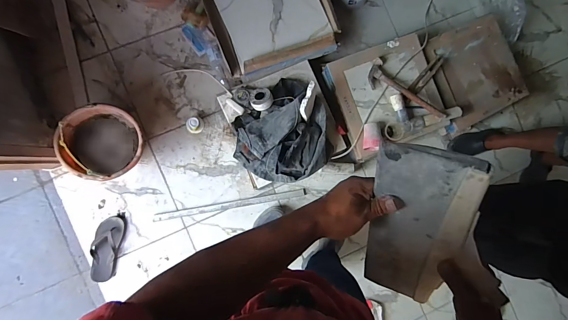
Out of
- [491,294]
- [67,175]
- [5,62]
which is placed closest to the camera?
[491,294]

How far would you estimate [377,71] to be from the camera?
4.190 feet

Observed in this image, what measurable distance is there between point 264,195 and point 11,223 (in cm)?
108.0

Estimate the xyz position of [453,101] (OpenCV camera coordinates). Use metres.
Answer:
(0.731, -0.252, 1.348)

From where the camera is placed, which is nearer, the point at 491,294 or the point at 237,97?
the point at 491,294

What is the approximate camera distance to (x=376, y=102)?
1.302 m

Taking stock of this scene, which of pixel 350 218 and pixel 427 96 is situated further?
pixel 427 96

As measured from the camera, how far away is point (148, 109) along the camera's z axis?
55.06 inches

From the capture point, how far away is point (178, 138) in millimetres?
1405

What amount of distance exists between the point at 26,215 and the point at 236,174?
0.910m

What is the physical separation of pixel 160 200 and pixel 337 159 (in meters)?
0.770

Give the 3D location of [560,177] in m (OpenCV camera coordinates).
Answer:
(1.253, 0.077, 1.409)

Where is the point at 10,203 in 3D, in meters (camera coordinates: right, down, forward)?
(-1.171, 0.182, 1.436)

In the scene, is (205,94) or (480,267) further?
(205,94)

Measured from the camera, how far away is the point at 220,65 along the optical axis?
1.373 meters

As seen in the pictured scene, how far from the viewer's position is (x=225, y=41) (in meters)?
1.292

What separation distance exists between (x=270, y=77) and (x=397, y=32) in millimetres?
670

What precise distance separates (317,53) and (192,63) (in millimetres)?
543

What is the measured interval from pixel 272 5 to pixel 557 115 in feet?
4.897

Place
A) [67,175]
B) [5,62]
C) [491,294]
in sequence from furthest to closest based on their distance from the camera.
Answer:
[67,175] > [5,62] > [491,294]

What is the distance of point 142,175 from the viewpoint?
138.9 cm

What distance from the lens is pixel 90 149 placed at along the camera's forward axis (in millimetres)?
1223

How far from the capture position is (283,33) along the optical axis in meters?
1.303
